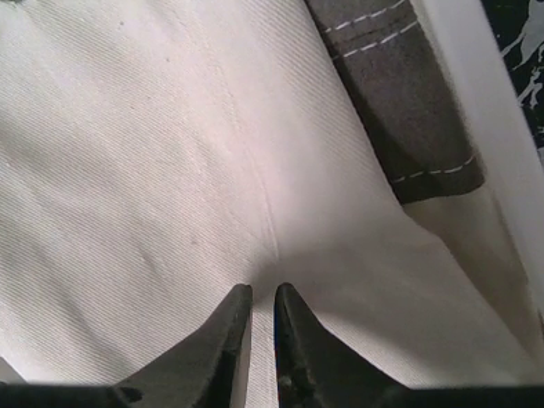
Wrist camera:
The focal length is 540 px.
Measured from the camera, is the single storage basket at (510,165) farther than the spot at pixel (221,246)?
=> no
